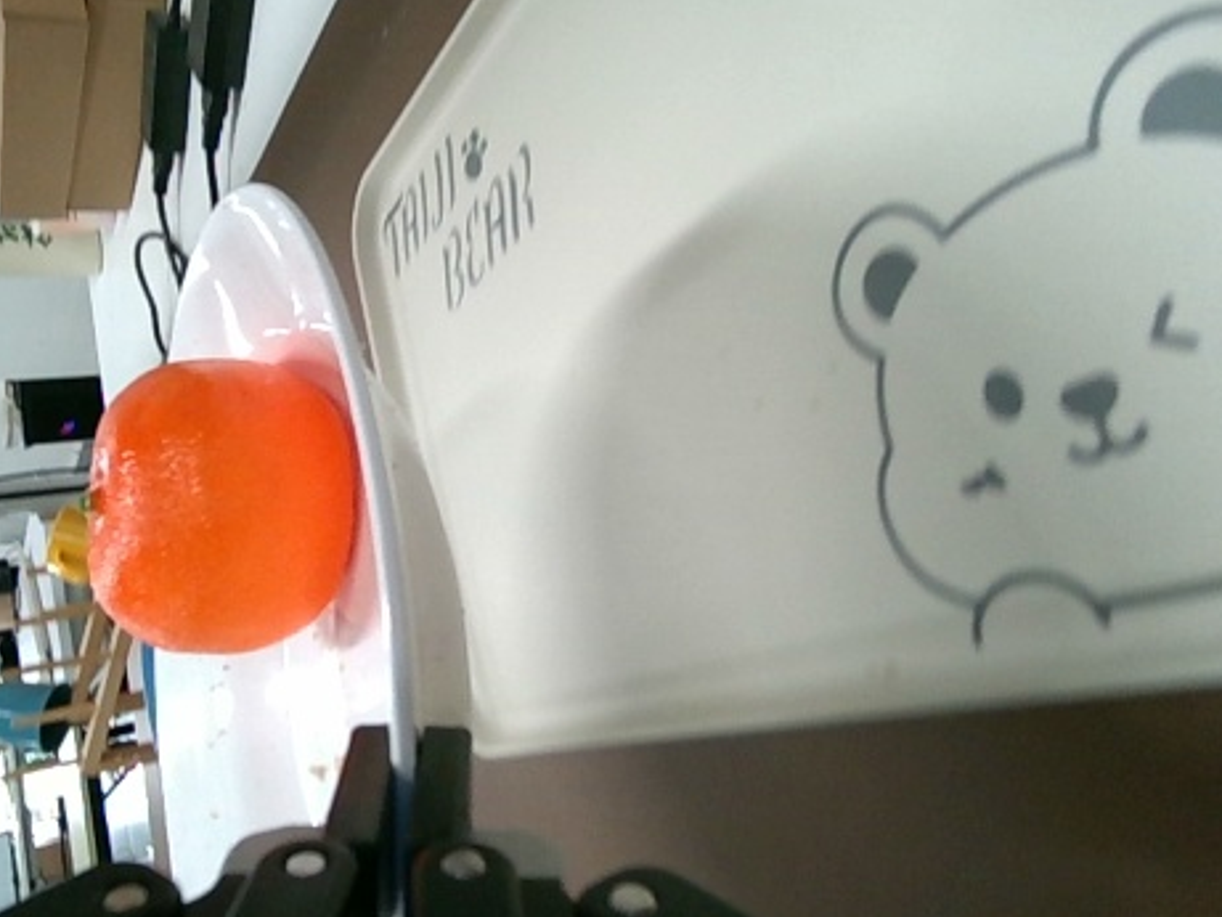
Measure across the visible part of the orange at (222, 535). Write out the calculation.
True size: about 6.6 cm
Edge pixels: (222, 361), (222, 650)
Size in the image = 650 - 361 = 289 px
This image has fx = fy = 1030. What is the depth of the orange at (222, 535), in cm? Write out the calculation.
Depth = focal length * true size / size in the image = 1030 * 6.6 / 289 = 23.5 cm
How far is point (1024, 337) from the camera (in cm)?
20.5
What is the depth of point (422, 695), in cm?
15.8
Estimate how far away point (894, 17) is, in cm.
22.7
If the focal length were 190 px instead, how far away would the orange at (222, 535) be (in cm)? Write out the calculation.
Depth = focal length * true size / size in the image = 190 * 6.6 / 289 = 4.3 cm
